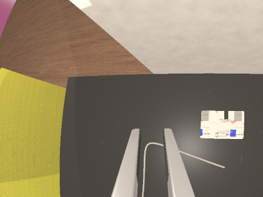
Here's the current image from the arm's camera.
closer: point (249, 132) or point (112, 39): Point (249, 132).
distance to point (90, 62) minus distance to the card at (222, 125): 1341 millimetres.
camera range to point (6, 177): 487 millimetres.
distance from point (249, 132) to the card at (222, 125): 57 millimetres.
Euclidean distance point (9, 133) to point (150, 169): 532 millimetres.
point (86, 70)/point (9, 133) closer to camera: Point (9, 133).
